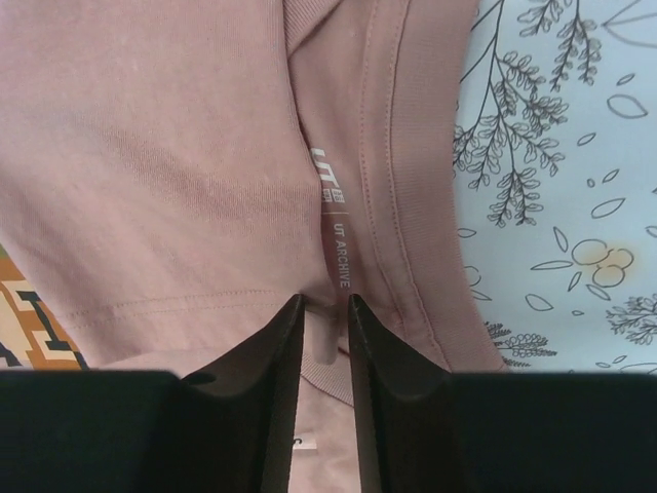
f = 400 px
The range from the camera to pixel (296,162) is 13.5 centimeters.
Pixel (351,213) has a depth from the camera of 13.8 centimeters.
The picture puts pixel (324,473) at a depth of 20.3 centimeters.
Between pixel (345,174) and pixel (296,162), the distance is 1.7 centimeters.
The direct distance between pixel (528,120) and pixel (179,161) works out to 11.7 centimeters.
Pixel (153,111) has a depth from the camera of 14.4 centimeters.
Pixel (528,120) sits 11.4 centimeters from the camera.
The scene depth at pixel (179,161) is 14.8 centimeters.
